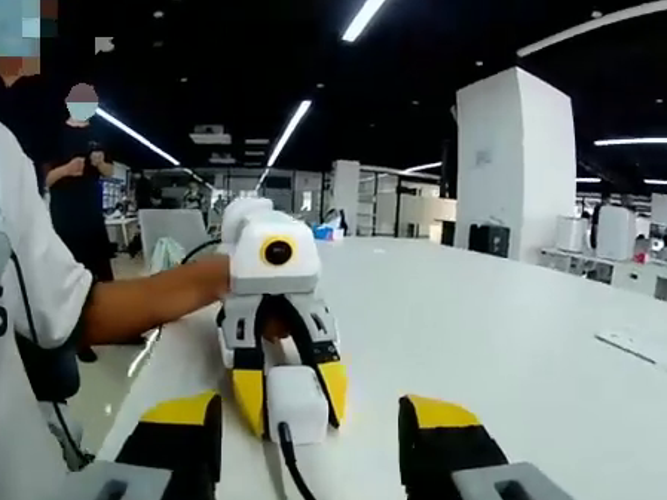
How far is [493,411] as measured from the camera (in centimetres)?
21.1

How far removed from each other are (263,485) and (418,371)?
196mm

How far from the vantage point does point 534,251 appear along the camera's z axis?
2.698 meters

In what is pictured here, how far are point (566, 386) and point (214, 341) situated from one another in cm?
39.3

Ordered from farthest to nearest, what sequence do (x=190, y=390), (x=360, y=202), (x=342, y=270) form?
(x=360, y=202) → (x=342, y=270) → (x=190, y=390)

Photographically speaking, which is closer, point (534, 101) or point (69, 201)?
point (69, 201)

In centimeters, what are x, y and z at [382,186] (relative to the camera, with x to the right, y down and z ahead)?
(99.9, -129.2, 620.4)

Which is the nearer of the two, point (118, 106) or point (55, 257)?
point (55, 257)

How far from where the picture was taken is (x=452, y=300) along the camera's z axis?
22.32 inches

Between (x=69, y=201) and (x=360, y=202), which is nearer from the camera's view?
(x=69, y=201)

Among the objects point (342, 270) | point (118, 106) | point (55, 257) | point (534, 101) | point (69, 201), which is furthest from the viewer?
point (118, 106)

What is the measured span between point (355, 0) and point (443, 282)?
280.7cm

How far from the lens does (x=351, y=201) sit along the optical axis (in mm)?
6146

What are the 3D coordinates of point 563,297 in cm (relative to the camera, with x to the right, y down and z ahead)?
(55.5, 10.4, 59.6)

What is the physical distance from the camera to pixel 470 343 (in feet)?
1.178

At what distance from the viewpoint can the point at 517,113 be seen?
2594 millimetres

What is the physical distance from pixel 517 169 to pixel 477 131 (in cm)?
83.7

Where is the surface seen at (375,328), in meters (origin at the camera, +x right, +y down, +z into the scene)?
(0.056, 0.104, 0.407)

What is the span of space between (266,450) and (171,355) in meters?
0.171

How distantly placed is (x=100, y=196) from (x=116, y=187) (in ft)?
13.265

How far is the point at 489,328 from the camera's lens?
1.357ft

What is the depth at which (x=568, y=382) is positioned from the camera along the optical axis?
9.46 inches

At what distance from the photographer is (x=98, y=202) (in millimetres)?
1600
